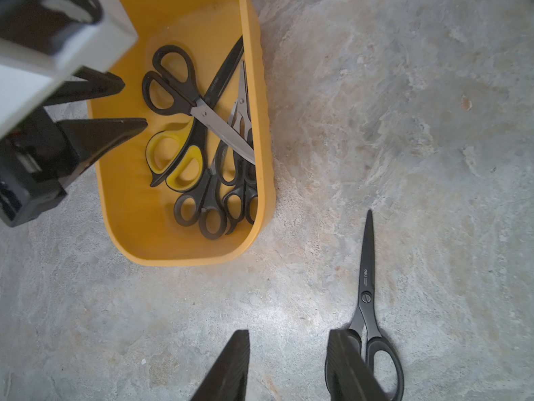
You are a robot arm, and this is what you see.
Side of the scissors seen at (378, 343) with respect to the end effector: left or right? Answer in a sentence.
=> To center on the scissors seen at (378, 343), the arm must translate right.
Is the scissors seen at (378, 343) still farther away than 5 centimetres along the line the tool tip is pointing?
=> Yes
